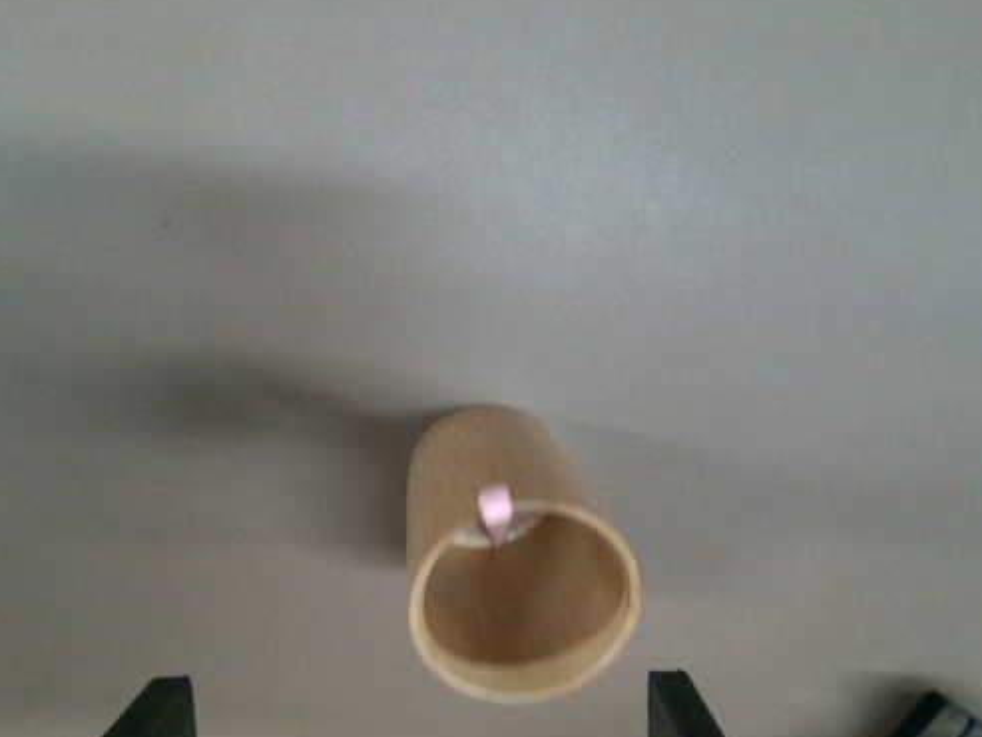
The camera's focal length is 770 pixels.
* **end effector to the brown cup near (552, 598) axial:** 166 millimeters.
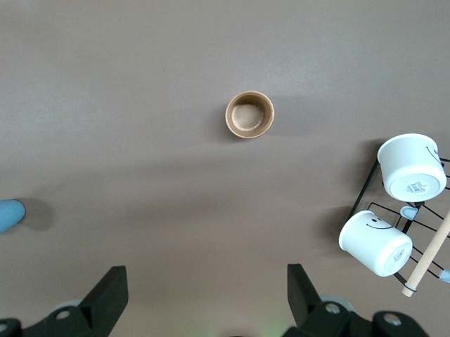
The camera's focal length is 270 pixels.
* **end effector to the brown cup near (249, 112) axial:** 416 millimeters.
